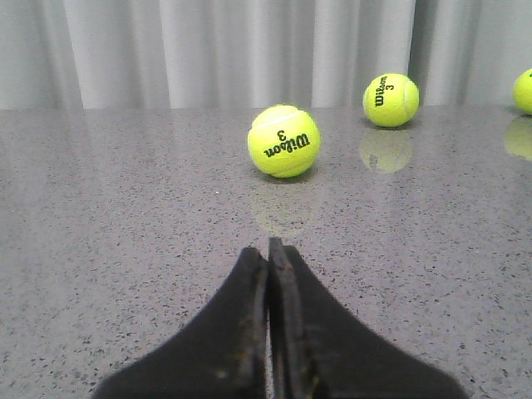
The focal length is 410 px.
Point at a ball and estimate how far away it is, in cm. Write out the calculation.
Pixel: (391, 100)
Edges: (362, 100), (418, 100)
Size in the image = 418 - 362 = 56 px
Actual size ~ 6.5 cm
Distance from the camera = focal length * actual size / size in the image = 410 * 6.5 / 56 = 47.6 cm
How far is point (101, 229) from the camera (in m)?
0.307
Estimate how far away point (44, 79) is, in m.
0.661
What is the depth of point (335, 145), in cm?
47.1
